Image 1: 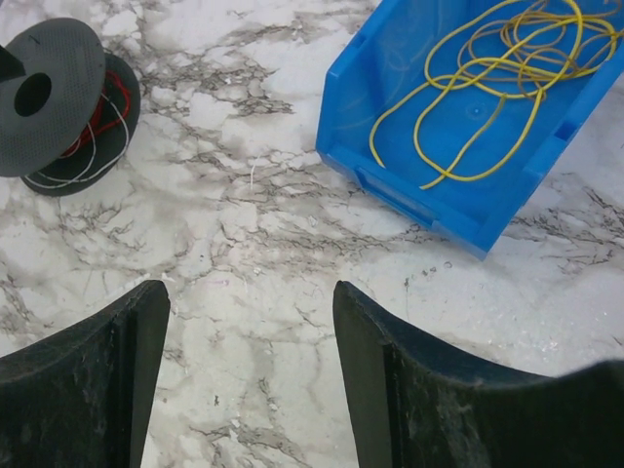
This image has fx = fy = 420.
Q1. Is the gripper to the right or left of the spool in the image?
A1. right

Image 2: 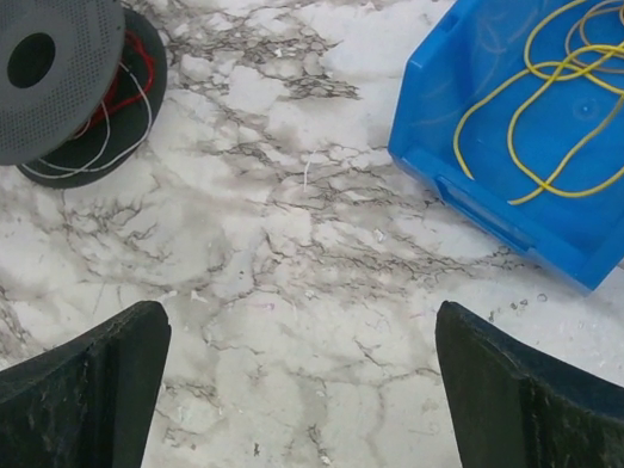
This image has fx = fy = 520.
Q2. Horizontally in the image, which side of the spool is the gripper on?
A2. right

